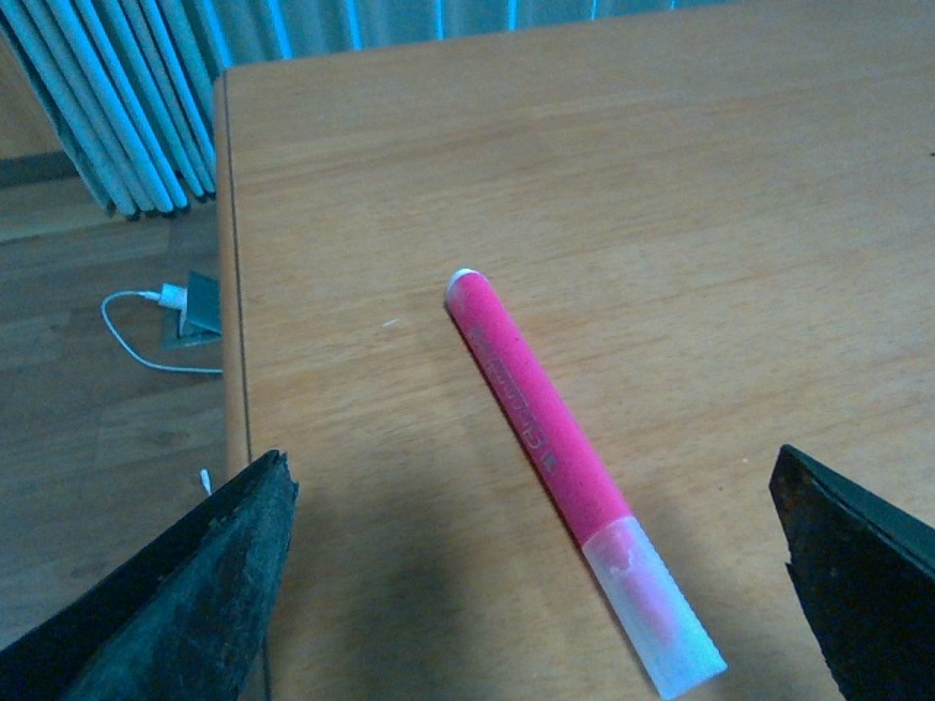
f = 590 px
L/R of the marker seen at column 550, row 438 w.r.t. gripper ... right
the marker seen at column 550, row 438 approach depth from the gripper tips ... 4 centimetres
